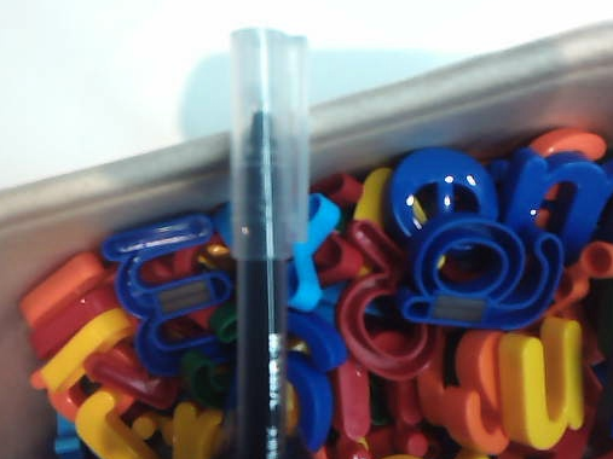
The distance from the camera to the spot at x=376, y=313 is 12 centimetres.
Comparing how far the spot at x=171, y=121 and the spot at x=358, y=296 are from the camera, the nearer is the spot at x=358, y=296.
From the viewpoint of this photo, the spot at x=285, y=231 is 9 centimetres away.
In camera coordinates, the spot at x=375, y=83 has a depth of 14 centimetres.
In the real scene, the spot at x=358, y=296 and the spot at x=375, y=83 are separated by 6 centimetres, point to point.
From where the picture was taken, the spot at x=585, y=255 is about 11 centimetres away.
The spot at x=376, y=313 and the spot at x=285, y=231 are 4 centimetres apart.
